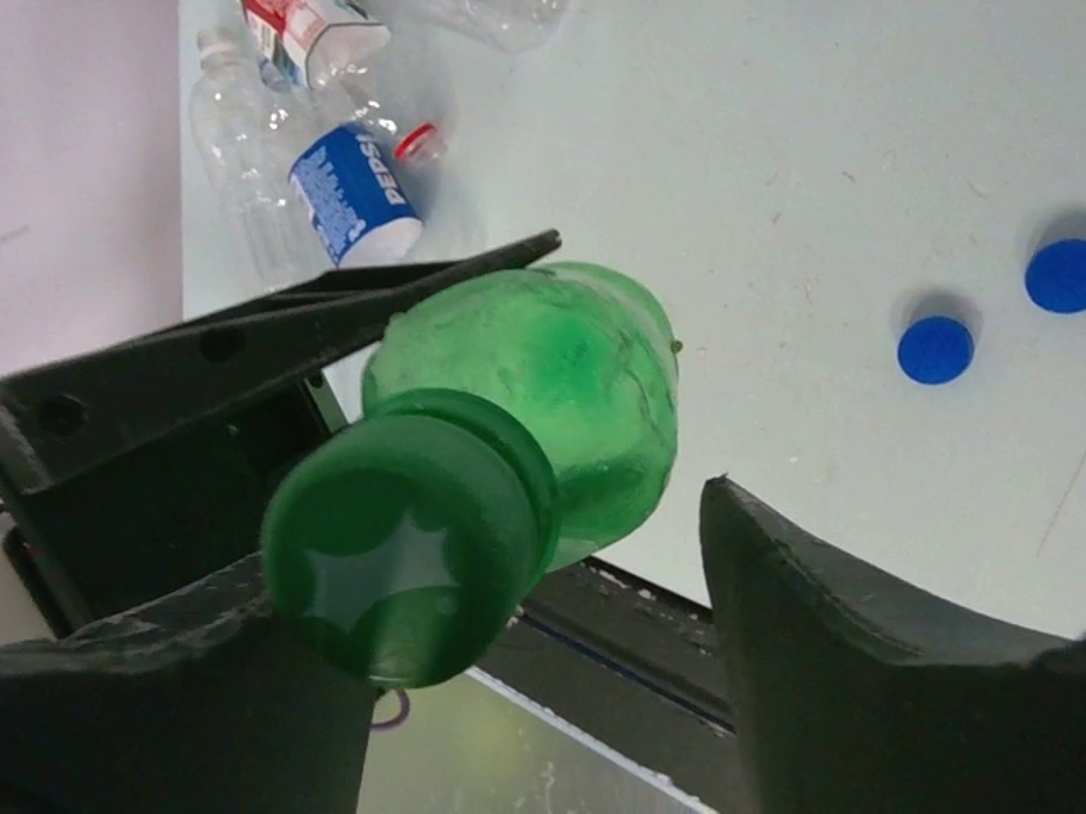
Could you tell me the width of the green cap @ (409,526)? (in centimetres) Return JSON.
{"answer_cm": 3.5}
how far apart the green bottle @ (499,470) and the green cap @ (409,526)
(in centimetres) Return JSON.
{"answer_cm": 1.2}
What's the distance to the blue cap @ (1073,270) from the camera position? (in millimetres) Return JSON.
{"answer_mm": 290}
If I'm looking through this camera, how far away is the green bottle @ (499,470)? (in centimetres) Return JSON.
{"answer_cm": 8.3}
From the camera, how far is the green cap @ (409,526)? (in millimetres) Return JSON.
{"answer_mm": 76}
